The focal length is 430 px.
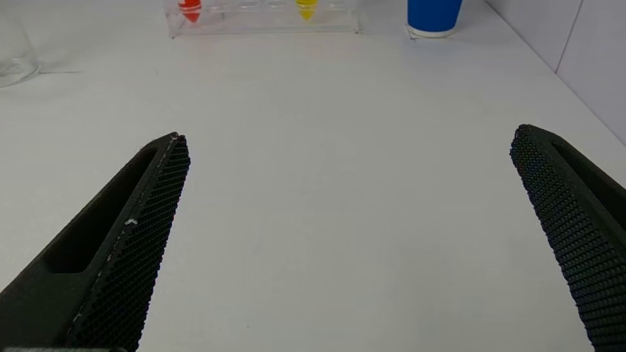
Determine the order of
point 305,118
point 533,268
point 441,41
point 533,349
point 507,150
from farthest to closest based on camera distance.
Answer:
point 441,41 → point 305,118 → point 507,150 → point 533,268 → point 533,349

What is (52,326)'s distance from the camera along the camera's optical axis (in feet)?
0.221

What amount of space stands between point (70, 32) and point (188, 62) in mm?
200

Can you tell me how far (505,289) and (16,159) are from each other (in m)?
0.374

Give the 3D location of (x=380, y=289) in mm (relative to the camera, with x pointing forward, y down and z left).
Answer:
(248, 65, -39)

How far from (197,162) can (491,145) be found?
238 millimetres

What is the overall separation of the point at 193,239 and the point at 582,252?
23.4 cm

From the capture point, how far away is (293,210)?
29.6 centimetres

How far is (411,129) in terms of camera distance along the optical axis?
367 millimetres

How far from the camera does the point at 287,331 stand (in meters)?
0.229

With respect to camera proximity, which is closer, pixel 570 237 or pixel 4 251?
pixel 570 237

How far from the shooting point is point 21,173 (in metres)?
0.334

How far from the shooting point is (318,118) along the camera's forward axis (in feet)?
1.259

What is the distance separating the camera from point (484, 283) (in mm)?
249

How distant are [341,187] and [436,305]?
10.9 centimetres

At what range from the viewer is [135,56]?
0.490 meters

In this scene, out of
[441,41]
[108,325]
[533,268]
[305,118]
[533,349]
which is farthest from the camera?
[441,41]

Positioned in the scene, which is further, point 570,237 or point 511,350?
point 511,350

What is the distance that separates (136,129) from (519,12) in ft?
1.508

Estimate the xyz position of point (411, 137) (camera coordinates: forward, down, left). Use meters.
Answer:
(0.360, -0.033, -0.083)

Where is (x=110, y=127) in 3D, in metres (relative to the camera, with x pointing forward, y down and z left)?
(0.380, -0.043, 0.180)

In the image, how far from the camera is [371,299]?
24.3 cm
